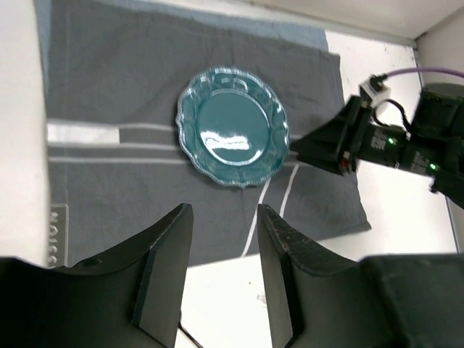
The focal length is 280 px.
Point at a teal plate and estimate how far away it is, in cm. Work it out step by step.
Pixel: (230, 119)
Endpoints: (232, 68), (232, 185)
Span in the image = 185 - 68 = 117 px
Physical span ~ 20.1 cm
Depth = focal length * physical span / span in the image = 280 * 20.1 / 117 = 48.1 cm
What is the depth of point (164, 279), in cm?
8.9
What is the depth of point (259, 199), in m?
0.48
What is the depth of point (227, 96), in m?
0.48
